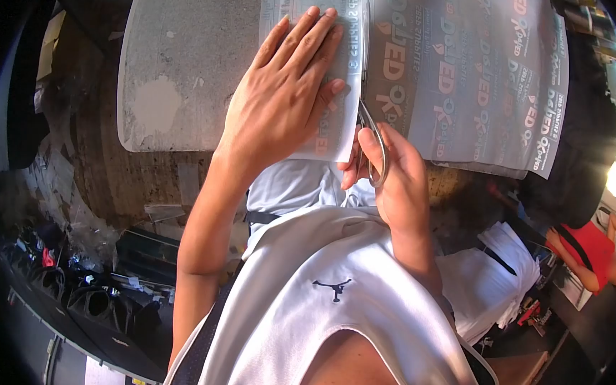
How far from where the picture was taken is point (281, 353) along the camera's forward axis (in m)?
0.177

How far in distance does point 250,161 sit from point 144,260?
3.933 ft

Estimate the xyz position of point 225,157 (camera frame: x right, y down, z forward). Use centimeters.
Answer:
(-8.5, -3.6, 21.6)

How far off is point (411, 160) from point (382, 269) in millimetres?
180

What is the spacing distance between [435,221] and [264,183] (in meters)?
1.376

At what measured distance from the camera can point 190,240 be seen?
28.0cm

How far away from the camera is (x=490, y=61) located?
23.8 centimetres

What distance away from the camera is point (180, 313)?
24.4cm

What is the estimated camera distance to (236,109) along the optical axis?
212 millimetres

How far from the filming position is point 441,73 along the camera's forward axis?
9.60 inches

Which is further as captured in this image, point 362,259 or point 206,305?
point 362,259

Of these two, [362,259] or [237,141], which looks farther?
[362,259]

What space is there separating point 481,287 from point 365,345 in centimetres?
78.5

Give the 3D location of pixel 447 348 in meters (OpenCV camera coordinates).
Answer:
(0.160, 0.186, 0.171)

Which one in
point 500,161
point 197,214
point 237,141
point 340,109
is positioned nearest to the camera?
point 237,141

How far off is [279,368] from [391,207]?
202 millimetres

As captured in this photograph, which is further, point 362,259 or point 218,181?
point 362,259

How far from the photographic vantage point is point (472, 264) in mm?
736

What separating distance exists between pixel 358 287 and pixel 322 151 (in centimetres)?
18.4

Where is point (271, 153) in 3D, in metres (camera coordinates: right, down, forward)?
(-0.037, -0.039, 0.220)

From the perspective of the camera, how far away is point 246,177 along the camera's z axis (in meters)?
0.224

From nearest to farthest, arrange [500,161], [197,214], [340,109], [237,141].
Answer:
[237,141], [340,109], [197,214], [500,161]

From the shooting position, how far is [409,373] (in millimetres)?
149
